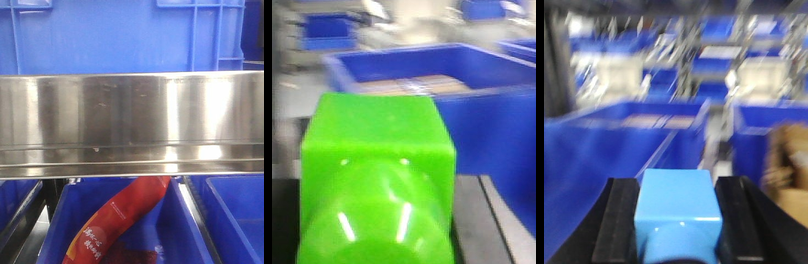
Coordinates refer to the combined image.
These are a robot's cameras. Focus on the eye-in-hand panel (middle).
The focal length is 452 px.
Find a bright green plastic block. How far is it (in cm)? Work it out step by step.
Pixel: (375, 154)
Edge pixels: (300, 205), (452, 206)
Span in pixels = √((452 − 300)² + (206 − 205)²) = 152 px
True span ≈ 3.2 cm
Depth = focal length × true span ÷ span in pixels = 452 × 3.2 ÷ 152 = 9.5 cm
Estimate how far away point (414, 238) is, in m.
0.08
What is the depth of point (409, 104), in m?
0.12
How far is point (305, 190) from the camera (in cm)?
9.5
